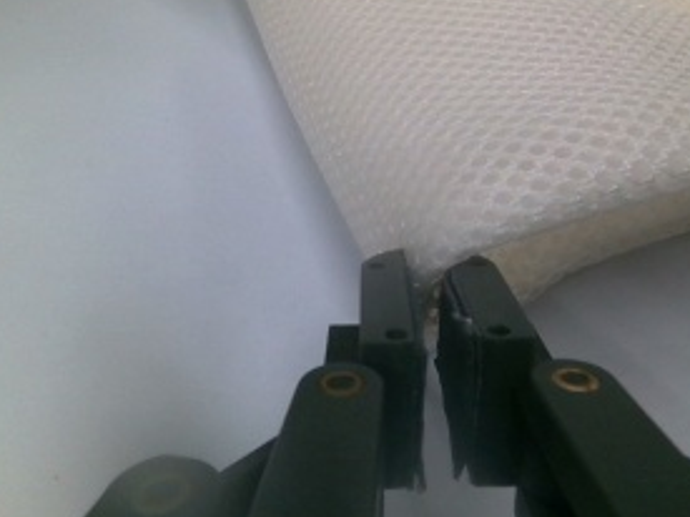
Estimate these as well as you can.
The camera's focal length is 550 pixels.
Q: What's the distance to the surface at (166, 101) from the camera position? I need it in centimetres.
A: Looks like 19.3cm.
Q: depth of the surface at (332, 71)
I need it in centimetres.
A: It's roughly 16.8cm from the lens.
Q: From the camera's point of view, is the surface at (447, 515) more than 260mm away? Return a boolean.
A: false
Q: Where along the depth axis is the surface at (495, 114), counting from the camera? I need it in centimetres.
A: Approximately 11.4cm.
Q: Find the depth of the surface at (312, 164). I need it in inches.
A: Maybe 6.9in.
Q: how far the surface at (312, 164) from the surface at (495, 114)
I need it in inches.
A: I get 2.9in.
